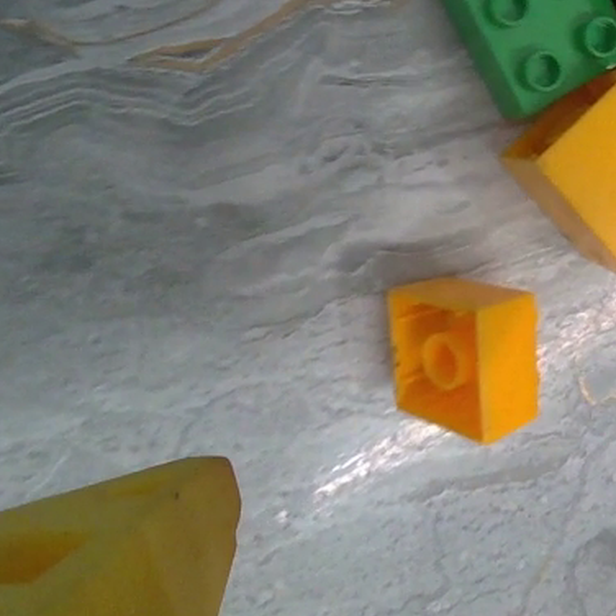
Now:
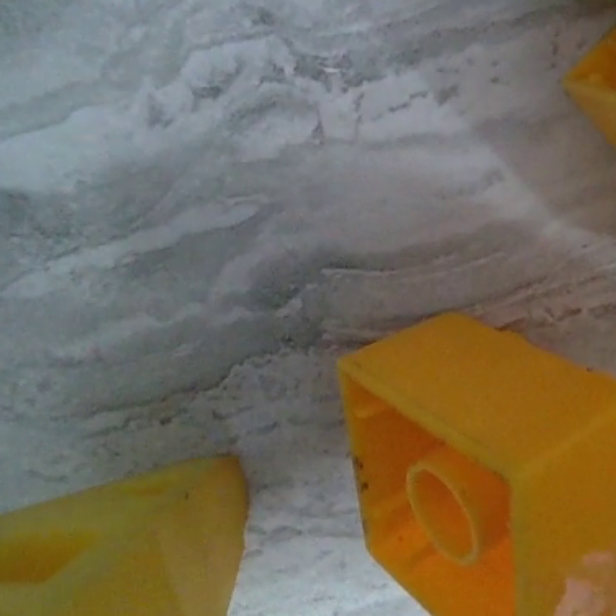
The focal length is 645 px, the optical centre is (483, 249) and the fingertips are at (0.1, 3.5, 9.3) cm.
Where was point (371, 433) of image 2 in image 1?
[403, 331]
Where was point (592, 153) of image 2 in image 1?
[514, 195]
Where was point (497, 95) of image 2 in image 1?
[466, 164]
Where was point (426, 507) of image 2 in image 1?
[433, 364]
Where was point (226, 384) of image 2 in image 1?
[321, 314]
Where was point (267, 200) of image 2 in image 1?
[353, 213]
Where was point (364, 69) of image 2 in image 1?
[404, 150]
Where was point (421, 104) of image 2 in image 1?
[430, 167]
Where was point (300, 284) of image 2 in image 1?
[365, 258]
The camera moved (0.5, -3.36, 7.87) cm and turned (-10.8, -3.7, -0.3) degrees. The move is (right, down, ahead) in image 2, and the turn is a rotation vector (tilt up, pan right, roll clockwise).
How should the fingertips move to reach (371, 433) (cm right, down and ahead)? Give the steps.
In image 1: (403, 331)
Lens distortion: small
Corrected for the turn = (403, 331) rotated by (10.8, 3.7, 0.3) degrees = (445, 208)
Disparity in y = 208 - 433 = -225 px
Pixels from centre = 208 - 249 = -41 px
Depth = (focal length * move down - pixels from centre * move ahead) / disparity = (645 * (-3.36) - (-41) * 7.87) / (-225) = (-2167.2 - (-322.67)) / (-225) = -1844.53 / (-225) = 8.2 cm
Right of the camera = (x - centre x) * depth / focal length = (371 - 483) * 8.2 / 645 = -1.4 cm
Down from the camera = (y - centre y) * depth / focal length = (433 - 249) * 8.2 / 645 = 2.3 cm
Offset = (right, down, depth) - fingertips = (-1.4, 2.3, 8.2) - (0.1, 3.5, 9.3) = (-1.5, -1.2, -1.1) cm
Between the fingers? maybe
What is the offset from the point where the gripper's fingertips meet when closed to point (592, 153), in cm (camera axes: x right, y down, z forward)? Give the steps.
In image 1: (514, 195)
Lens distortion: small
Corrected for the turn = (514, 195) rotated by (10.8, 3.7, 0.3) degrees = (558, 69)
Disparity in y = 69 - 153 = -84 px
Pixels from centre = 69 - 249 = -180 px
Depth = (focal length * move down - pixels from centre * move ahead) / disparity = (645 * (-3.36) - (-180) * 7.87) / (-84) = (-2167.2 - (-1416.6)) / (-84) = -750.6 / (-84) = 8.9 cm
Right of the camera = (x - centre x) * depth / focal length = (592 - 483) * 8.9 / 645 = 1.5 cm
Down from the camera = (y - centre y) * depth / focal length = (153 - 249) * 8.9 / 645 = -1.3 cm
Offset = (right, down, depth) - fingertips = (1.5, -1.3, 8.9) - (0.1, 3.5, 9.3) = (1.4, -4.8, -0.4) cm
Between the fingers? no
